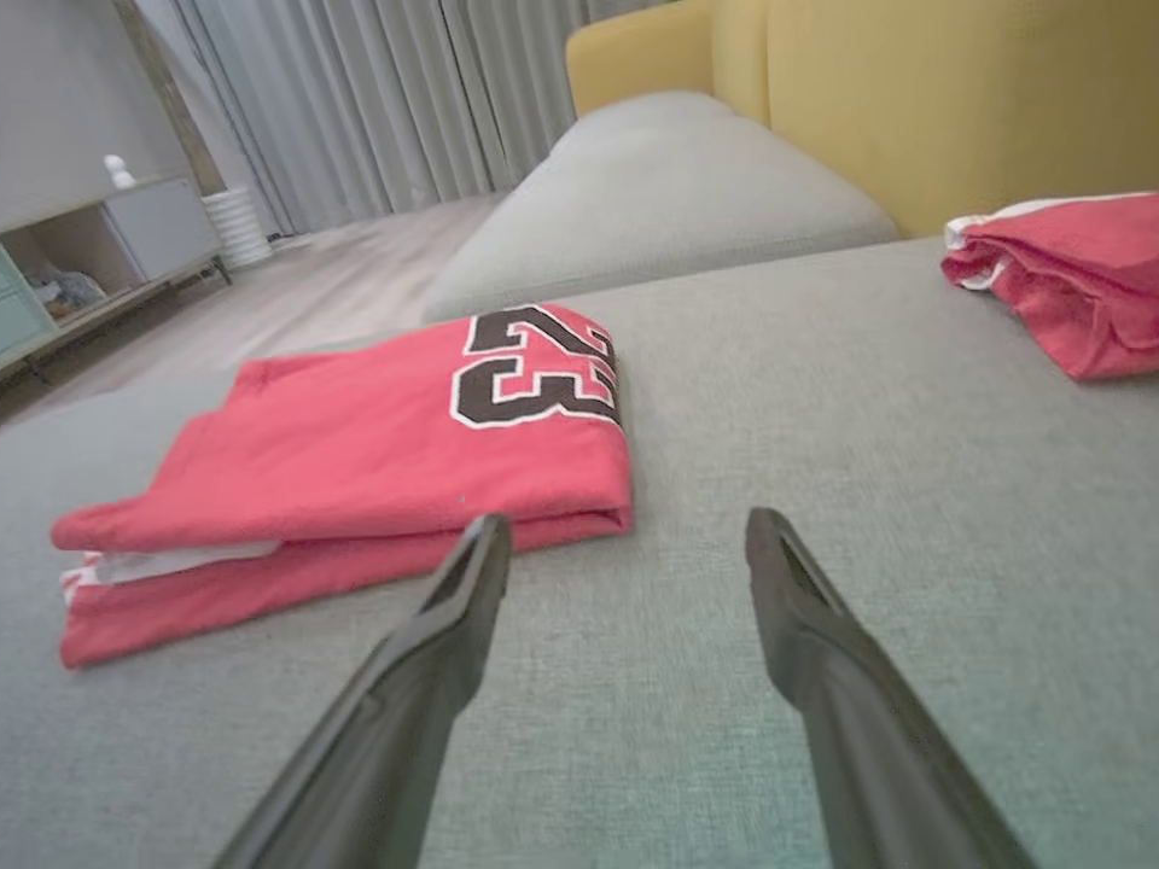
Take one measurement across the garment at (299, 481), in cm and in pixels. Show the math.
Real size ≈ 20.9 cm
Edge pixels: (53, 542), (616, 403)
Apparent size = √((616 − 53)² + (542 − 403)²) = 580 px
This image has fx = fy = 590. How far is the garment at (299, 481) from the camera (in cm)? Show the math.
Depth = focal length × real size ÷ apparent size = 590 × 20.9 ÷ 580 = 21.3 cm
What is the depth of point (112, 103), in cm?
254.4
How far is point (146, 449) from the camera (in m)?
0.352
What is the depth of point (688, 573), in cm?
19.1
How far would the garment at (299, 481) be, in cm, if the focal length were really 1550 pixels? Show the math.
Depth = focal length × real size ÷ apparent size = 1550 × 20.9 ÷ 580 = 55.9 cm
